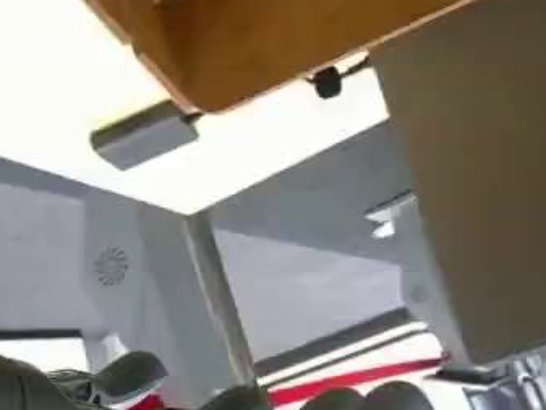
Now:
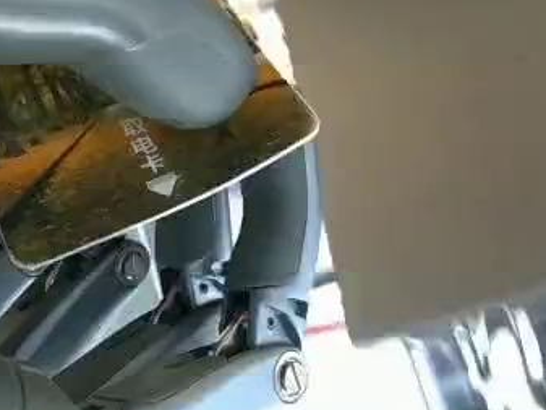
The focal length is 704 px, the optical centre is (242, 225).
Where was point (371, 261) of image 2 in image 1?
[484, 276]
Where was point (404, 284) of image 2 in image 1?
[517, 297]
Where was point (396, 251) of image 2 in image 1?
[505, 266]
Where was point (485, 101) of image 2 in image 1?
out of view
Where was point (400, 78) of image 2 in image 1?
[495, 99]
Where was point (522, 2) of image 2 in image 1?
out of view
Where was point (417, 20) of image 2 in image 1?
[506, 43]
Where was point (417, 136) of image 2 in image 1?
[517, 154]
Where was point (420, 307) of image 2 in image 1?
[536, 318]
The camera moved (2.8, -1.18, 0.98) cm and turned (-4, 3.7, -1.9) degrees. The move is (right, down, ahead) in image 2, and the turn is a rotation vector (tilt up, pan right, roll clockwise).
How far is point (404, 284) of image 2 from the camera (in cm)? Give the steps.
Same point in image 1: (517, 297)
Lens distortion: small
Corrected for the turn = (517, 297) rotated by (4, -3.7, 1.9) degrees = (463, 255)
Parallax in x = 463 - 404 = 59 px
Pixels from centre = 463 - 242 = 221 px
Depth = (focal length * move right - pixels from centre * move ahead) / parallax = (704 * 2.8 - 221 * 0.98) / 59 = (1971.2 - 216.58) / 59 = 1754.62 / 59 = 29.7 cm
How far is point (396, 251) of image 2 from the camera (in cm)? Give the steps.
Same point in image 1: (505, 266)
Lens distortion: small
Corrected for the turn = (505, 266) rotated by (4, -3.7, 1.9) degrees = (453, 224)
Parallax in x = 453 - 396 = 57 px
Pixels from centre = 453 - 242 = 211 px
Depth = (focal length * move right - pixels from centre * move ahead) / parallax = (704 * 2.8 - 211 * 0.98) / 57 = (1971.2 - 206.78) / 57 = 1764.42 / 57 = 31.0 cm
